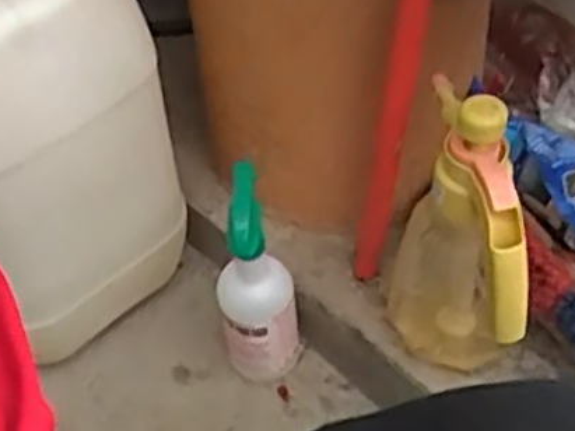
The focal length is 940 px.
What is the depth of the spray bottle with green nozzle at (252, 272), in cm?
89.2
